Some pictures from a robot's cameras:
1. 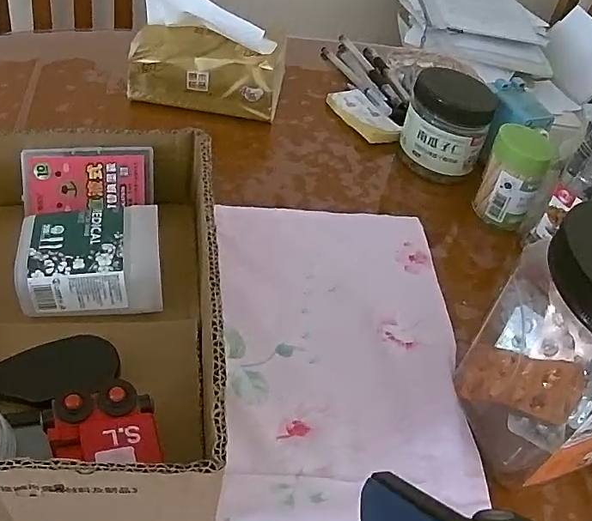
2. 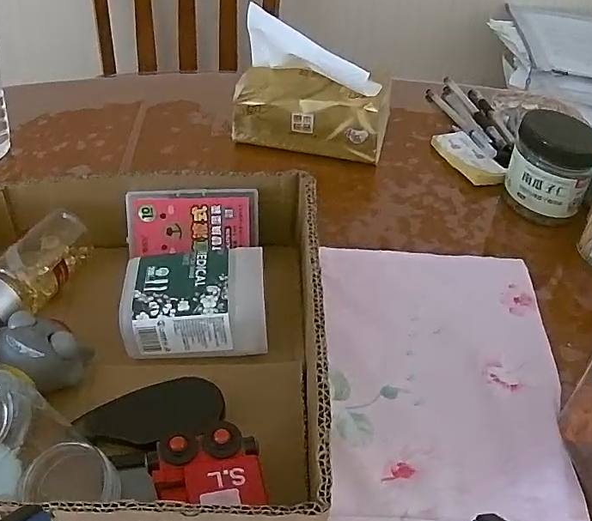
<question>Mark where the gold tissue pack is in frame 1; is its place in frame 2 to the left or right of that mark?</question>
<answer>right</answer>
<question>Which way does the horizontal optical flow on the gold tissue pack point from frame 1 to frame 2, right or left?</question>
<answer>right</answer>
